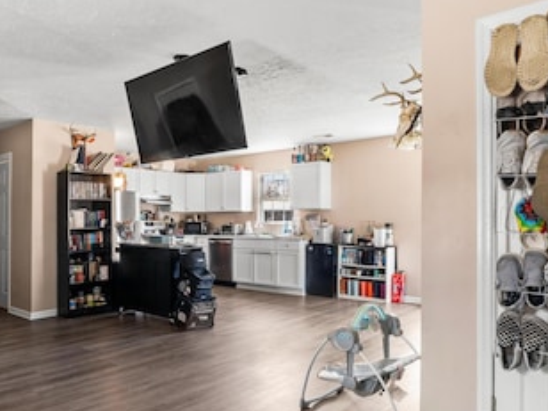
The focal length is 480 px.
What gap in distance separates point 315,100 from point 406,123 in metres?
1.88

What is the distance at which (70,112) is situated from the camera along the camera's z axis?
5.32 m

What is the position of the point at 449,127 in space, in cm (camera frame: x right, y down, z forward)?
(85, -39, 254)

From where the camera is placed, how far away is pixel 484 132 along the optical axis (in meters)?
2.43

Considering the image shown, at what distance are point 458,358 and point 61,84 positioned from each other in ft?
12.6

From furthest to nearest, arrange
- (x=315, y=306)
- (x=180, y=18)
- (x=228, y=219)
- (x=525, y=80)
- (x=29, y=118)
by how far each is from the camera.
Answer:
(x=228, y=219) → (x=315, y=306) → (x=29, y=118) → (x=180, y=18) → (x=525, y=80)

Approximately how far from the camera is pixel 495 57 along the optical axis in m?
2.32

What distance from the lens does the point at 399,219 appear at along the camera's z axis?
7.43 meters

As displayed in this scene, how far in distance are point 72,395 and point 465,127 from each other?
9.68 feet

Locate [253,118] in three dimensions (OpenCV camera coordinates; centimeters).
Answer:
(-29, -106, 589)

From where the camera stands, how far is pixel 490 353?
2.40m

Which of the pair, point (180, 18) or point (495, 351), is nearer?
point (495, 351)

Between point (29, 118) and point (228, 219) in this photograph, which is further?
point (228, 219)

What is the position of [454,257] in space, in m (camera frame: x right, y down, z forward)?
(0.86, 0.25, 2.51)

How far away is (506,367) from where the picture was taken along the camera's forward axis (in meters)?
2.33

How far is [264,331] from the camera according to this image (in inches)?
209

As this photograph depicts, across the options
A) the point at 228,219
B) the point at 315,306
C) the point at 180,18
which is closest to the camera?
the point at 180,18

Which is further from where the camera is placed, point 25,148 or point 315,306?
point 315,306

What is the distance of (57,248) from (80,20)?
356 cm

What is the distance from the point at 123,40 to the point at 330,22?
142cm

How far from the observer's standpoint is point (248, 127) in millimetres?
6401

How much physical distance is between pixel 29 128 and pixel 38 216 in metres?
1.07

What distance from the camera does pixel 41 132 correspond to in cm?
559
